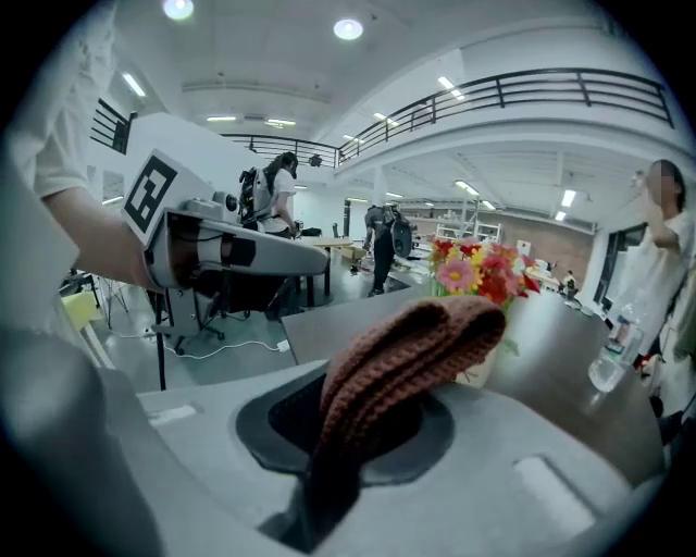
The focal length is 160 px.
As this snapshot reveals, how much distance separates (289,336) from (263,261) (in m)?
0.176

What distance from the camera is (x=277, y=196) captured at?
107.9 cm

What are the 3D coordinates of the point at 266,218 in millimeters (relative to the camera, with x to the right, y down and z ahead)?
(-626, -469, 1119)

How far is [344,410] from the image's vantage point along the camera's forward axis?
0.063m

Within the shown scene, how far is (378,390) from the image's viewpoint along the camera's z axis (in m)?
0.064

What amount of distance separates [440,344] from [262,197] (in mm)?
1329

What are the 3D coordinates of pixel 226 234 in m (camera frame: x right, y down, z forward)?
(-0.103, -0.038, 0.116)

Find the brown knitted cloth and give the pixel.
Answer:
[408, 349]

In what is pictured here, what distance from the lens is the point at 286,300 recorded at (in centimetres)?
144.3

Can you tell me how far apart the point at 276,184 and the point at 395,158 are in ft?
9.471

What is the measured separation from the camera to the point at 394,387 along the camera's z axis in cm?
6.3

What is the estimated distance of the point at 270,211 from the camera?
110.2 centimetres

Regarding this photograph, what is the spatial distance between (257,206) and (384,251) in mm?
1527

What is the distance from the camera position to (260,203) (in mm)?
1033

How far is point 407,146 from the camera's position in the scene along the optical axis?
8.138 ft
